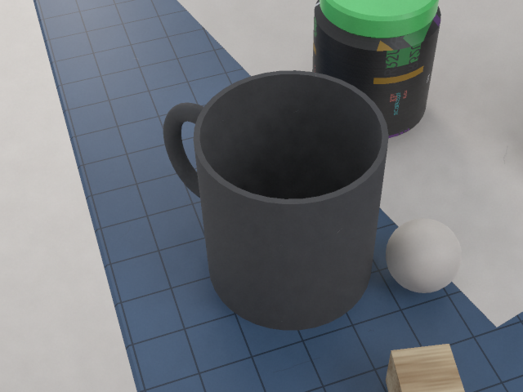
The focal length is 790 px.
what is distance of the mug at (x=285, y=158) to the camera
44.8 cm

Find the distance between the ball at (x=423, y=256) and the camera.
40.4 cm

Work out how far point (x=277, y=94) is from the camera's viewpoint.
41.3 cm

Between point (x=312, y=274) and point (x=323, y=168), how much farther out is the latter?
6.4 cm

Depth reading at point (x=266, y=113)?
42.2 cm

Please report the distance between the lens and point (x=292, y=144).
44.0 cm

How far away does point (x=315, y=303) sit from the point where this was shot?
40.2 cm

